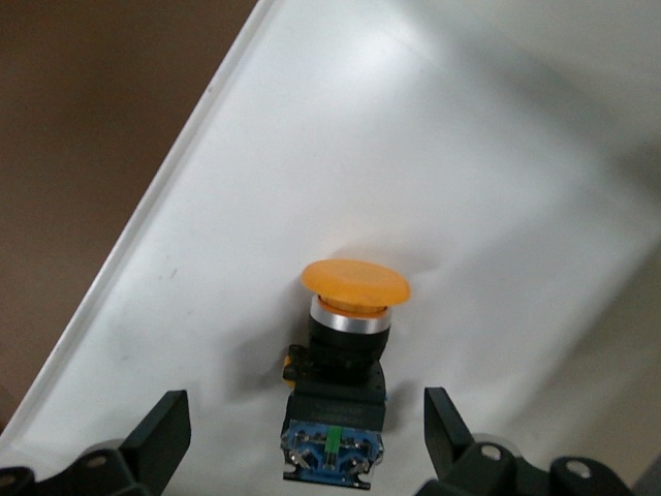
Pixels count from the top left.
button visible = yes
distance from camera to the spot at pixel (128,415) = 17.1 centimeters
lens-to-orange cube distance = no orange cube in this image
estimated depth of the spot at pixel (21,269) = 19.1 centimeters
